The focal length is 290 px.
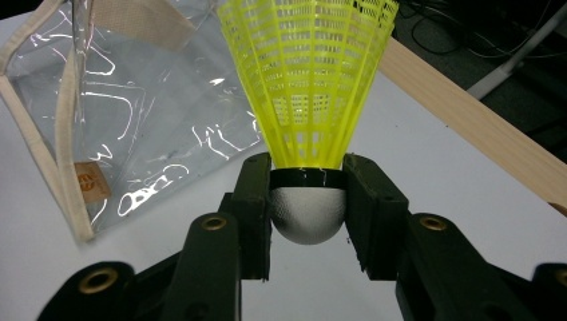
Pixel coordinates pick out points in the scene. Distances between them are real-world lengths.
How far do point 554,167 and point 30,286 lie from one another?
511 mm

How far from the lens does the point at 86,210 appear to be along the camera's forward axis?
0.213 m

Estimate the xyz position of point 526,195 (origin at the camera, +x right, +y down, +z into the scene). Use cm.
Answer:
(23.8, 3.5, 28.2)

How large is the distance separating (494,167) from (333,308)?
0.221 metres

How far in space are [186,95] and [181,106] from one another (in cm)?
1.5

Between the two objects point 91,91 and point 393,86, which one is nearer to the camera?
point 91,91

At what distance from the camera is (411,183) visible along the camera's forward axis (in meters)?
0.276

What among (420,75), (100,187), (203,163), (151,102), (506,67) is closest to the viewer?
(100,187)

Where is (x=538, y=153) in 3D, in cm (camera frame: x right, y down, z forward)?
(30.1, -0.8, 34.0)

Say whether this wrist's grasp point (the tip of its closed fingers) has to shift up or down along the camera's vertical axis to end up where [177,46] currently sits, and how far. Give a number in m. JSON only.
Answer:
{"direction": "up", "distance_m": 0.100}

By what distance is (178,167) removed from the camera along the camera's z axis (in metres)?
0.258

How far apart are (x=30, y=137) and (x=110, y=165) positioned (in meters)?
0.074

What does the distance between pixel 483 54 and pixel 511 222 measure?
1.457m

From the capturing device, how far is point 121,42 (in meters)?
0.317

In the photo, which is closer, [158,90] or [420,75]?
[158,90]

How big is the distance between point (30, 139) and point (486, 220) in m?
0.412

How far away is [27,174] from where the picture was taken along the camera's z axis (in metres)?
0.241

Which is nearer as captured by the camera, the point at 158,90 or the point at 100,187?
the point at 100,187

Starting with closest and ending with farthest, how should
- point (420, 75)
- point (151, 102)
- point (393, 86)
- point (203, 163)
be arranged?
point (203, 163) < point (151, 102) < point (393, 86) < point (420, 75)

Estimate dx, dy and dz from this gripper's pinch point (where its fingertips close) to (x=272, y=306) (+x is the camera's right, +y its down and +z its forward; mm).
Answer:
(-17, 100, 98)

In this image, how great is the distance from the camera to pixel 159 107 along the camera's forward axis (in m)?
0.288

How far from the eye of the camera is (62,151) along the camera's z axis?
0.205 m

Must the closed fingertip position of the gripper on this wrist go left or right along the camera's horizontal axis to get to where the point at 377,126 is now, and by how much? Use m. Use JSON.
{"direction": "right", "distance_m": 0.091}

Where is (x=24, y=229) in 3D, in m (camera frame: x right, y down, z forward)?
(-0.196, 0.053, 0.219)

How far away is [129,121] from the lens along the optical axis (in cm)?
27.6

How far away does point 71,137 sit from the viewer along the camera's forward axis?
0.207m

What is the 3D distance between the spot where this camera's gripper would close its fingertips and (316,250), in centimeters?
14.0
